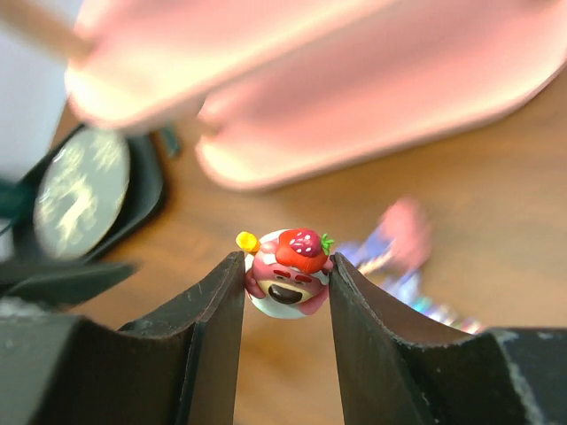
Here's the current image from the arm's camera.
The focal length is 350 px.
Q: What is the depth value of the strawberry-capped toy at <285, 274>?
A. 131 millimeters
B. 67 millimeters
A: A
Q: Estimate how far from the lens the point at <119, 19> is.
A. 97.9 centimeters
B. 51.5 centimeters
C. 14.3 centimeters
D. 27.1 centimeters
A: D
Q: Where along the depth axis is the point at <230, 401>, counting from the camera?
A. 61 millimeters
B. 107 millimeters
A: B
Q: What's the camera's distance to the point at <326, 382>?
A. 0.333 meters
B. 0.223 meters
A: A
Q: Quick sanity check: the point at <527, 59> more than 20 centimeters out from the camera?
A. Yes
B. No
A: A
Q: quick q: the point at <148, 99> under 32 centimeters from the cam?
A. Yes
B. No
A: A
